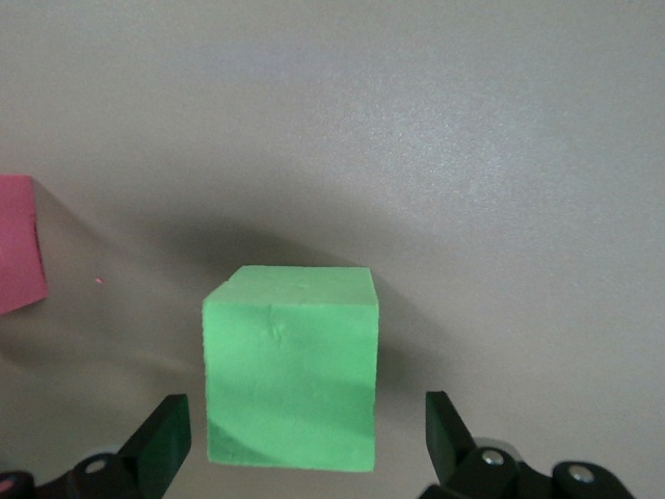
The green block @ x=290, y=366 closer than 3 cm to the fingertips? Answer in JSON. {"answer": false}
